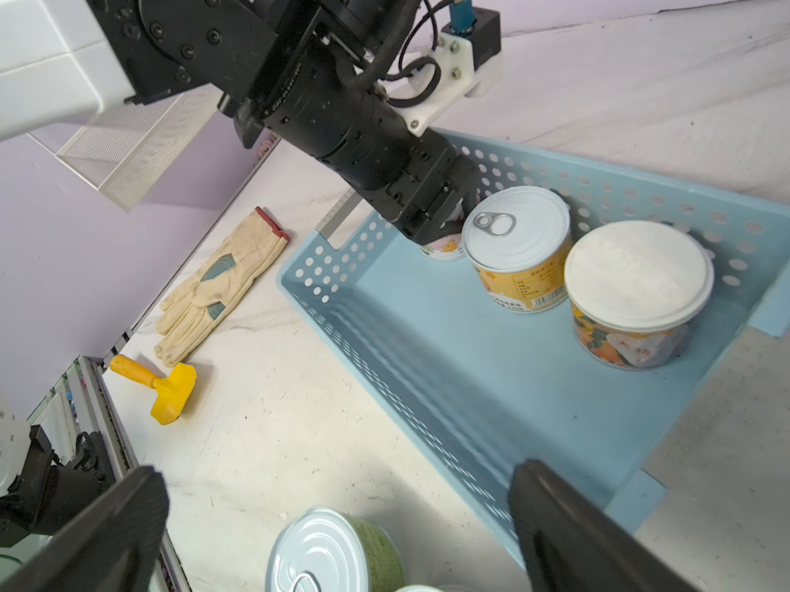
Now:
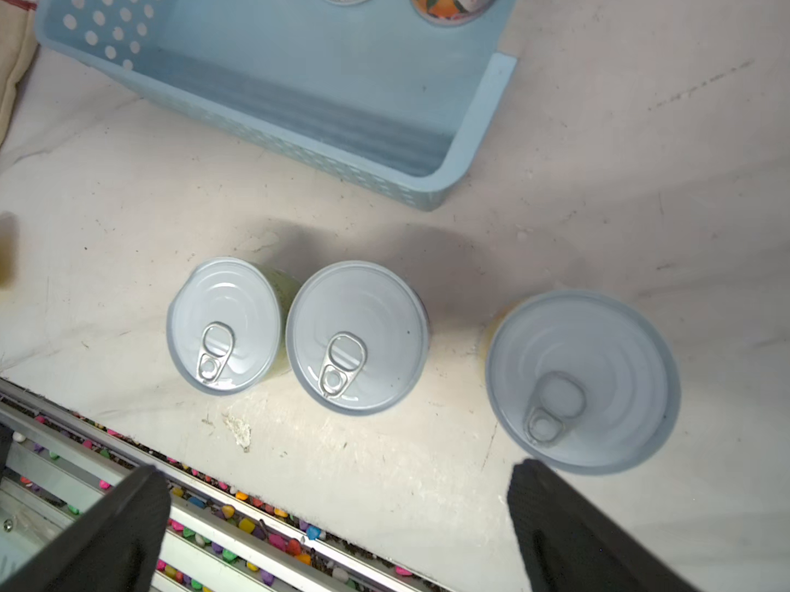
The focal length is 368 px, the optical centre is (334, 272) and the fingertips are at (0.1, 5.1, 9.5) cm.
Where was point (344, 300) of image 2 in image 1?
out of view
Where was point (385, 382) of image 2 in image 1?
out of view
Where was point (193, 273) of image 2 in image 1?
[308, 509]
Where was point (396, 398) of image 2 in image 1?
out of view
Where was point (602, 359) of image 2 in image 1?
out of view
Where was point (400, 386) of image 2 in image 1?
out of view
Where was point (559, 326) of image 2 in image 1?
out of view
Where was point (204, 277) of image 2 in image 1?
[314, 520]
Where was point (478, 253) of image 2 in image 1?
out of view
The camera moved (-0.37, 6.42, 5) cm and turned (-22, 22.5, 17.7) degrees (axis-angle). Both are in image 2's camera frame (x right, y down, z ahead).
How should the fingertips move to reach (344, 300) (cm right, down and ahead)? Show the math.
Match in image 1: out of view, so can't triangulate
Depth by eye ~ 19.6 cm
Right of the camera = (x - centre x) * depth / focal length = (344 - 334) * 19.6 / 368 = 0.5 cm
Down from the camera = (y - centre y) * depth / focal length = (300 - 272) * 19.6 / 368 = 1.5 cm
From the fingertips = (right, down, depth) - fingertips = (0.5, 1.5, 19.6) - (0.1, 5.1, 9.5) = (0.4, -3.6, 10.1) cm
Would closing now pinch that exact spot? no
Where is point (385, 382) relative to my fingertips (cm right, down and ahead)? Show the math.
Match in image 1: out of view, so can't triangulate
Depth by eye ~ 18.6 cm
Right of the camera ~ 2.6 cm
Down from the camera ~ 5.2 cm
From the fingertips = (right, down, depth) - fingertips = (2.6, 5.2, 18.6) - (0.1, 5.1, 9.5) = (2.5, 0.1, 9.1) cm
Would closing now pinch that exact spot? no
